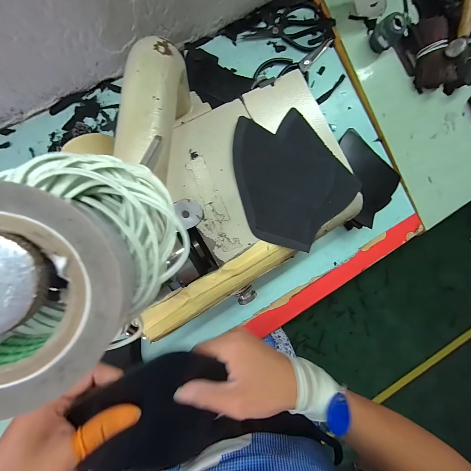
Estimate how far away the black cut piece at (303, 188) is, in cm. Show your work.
Endpoints: (293, 107), (293, 250)
Actual size ≈ 18.0 cm
Size in pixels = 250 − 107 = 143 px
Focal length ≈ 230 px
Depth = focal length × actual size / size in pixels = 230 × 18.0 / 143 = 29.0 cm
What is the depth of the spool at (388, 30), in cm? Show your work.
Endpoints: (404, 14), (370, 48)
Actual size ≈ 9.2 cm
Size in pixels = √((404 − 370)² + (48 − 14)²) = 48 px
Depth = focal length × actual size / size in pixels = 230 × 9.2 / 48 = 44.1 cm
